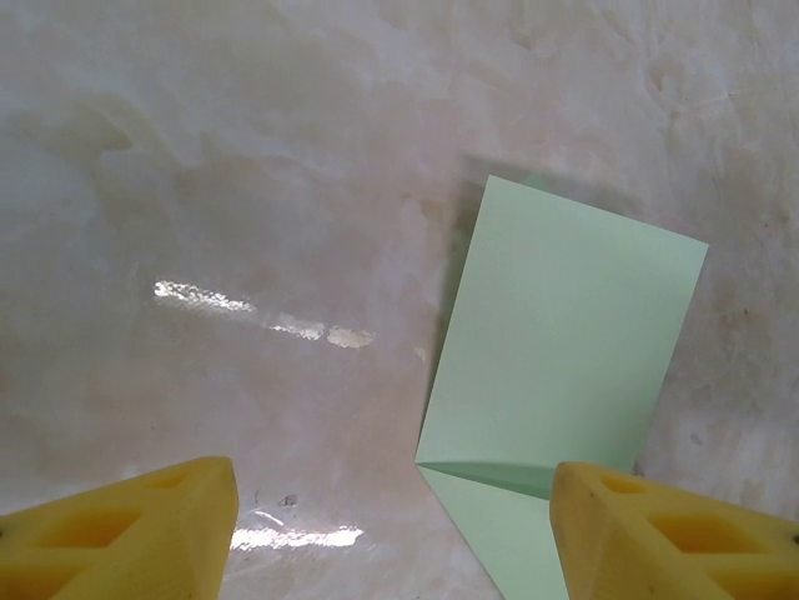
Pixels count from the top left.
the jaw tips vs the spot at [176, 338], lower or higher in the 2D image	lower
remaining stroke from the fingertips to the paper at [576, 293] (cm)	9.1
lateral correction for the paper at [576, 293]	right
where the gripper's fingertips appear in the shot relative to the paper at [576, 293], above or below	below
